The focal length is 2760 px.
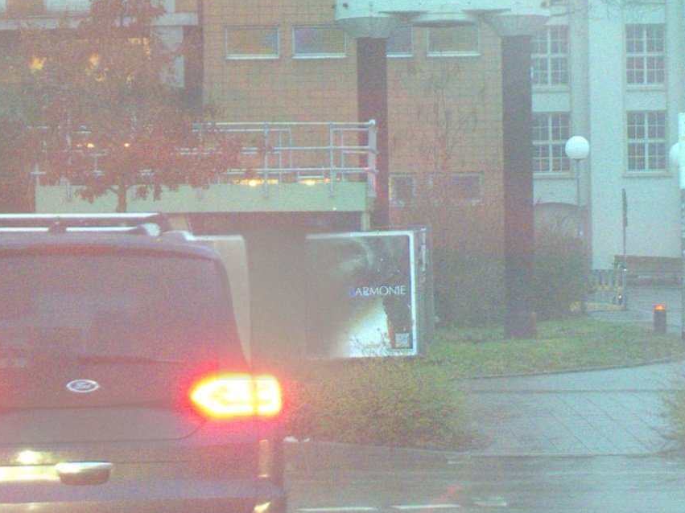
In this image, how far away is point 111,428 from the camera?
10452mm

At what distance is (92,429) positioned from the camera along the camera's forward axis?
10.4m

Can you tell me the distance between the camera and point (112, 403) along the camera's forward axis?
34.2ft

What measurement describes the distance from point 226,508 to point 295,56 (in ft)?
186

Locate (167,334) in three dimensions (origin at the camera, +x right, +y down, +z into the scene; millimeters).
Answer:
(-668, 298, 10506)

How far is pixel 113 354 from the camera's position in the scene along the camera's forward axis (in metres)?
10.5

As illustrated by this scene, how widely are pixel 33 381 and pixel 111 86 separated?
60.2 ft

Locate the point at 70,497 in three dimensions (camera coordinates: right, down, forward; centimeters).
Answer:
(-102, 90, 1037)

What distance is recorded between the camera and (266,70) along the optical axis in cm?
6688

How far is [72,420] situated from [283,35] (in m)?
56.8

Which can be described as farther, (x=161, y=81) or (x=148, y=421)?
(x=161, y=81)

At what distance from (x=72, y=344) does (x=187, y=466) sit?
64 cm

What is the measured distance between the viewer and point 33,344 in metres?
10.4

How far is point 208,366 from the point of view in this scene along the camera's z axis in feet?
34.4

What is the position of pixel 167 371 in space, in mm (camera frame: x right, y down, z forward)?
(-663, 434, 10468)

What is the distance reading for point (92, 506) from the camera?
34.1ft

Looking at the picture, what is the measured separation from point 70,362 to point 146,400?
32 cm

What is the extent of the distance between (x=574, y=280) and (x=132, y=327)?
42141mm

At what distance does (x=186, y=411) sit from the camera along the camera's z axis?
1051cm
